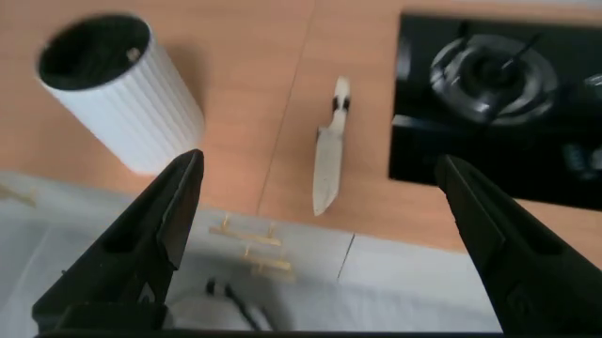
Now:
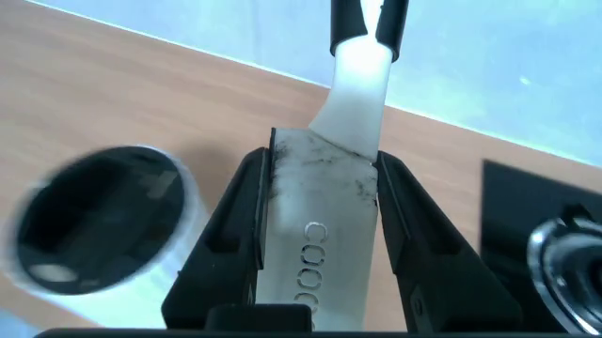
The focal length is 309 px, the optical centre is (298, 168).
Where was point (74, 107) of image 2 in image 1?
[30, 28]
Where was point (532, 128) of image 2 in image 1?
out of view
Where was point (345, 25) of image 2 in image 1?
out of view
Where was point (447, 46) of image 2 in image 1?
out of view
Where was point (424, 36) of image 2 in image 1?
out of view
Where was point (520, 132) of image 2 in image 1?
out of view
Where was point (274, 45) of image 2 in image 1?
out of view
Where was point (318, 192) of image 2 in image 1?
out of view
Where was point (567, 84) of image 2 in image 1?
out of view
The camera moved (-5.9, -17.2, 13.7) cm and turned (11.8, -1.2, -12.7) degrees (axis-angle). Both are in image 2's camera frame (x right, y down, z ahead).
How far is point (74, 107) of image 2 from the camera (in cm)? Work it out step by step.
Same point in image 1: (30, 28)
Lens distortion: small
With the camera's turn undone = (30, 28) rotated by (-11.8, 1.2, 12.7) degrees = (89, 52)
Shift in y = 52 − 107 = -55 px
Pixels from centre = 52 − 168 = -116 px
Depth = (focal length × move down − pixels from centre × move ahead) ÷ shift = (309 × (-17.2) − (-116) × 13.7) ÷ (-55) = (-5314.8 − (-1589.2)) ÷ (-55) = -3725.6 ÷ (-55) = 67.7 cm
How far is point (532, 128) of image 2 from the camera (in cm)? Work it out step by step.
Same point in image 1: out of view, so can't triangulate
Depth by eye ≈ 53.9 cm
